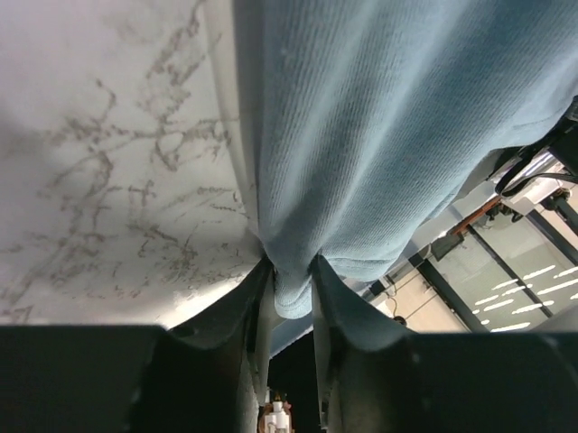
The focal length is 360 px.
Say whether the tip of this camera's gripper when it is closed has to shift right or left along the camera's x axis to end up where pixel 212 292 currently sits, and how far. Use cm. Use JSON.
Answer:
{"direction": "left", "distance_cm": 3.1}

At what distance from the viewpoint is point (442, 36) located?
74 millimetres

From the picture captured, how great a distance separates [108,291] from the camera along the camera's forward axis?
0.088 m

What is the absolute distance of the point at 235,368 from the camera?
0.221 feet

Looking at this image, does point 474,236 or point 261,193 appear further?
point 474,236

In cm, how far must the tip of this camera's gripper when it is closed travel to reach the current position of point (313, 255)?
2.6

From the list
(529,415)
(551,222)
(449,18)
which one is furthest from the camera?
(551,222)

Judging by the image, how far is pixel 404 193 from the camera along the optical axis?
0.378 ft

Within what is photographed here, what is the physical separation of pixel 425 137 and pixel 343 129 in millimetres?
34

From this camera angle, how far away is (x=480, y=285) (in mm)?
3766

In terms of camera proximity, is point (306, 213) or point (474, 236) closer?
point (306, 213)

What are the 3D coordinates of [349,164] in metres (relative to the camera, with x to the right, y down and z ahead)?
(0.014, -0.013, 0.087)

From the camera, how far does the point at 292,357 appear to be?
86.3 centimetres

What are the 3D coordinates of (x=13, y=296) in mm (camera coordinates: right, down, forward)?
(-53, 15, 66)

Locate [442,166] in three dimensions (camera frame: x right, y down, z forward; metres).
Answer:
(0.045, -0.016, 0.106)

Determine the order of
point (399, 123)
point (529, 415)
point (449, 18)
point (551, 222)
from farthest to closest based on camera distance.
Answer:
1. point (551, 222)
2. point (399, 123)
3. point (449, 18)
4. point (529, 415)

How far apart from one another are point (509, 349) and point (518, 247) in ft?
14.382

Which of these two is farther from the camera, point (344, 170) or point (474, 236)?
point (474, 236)

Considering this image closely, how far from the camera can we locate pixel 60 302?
78 millimetres

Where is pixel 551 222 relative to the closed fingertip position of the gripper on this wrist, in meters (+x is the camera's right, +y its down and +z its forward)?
(2.667, 0.028, 3.480)

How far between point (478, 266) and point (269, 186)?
423.4 cm

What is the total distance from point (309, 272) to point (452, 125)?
7.1cm

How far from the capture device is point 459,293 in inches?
149.87

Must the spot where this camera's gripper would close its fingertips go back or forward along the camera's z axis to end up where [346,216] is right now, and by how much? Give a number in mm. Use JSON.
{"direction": "back", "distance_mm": 29}

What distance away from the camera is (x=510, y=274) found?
3.713 m

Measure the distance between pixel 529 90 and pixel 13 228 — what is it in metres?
0.111

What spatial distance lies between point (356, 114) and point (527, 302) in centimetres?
440.9
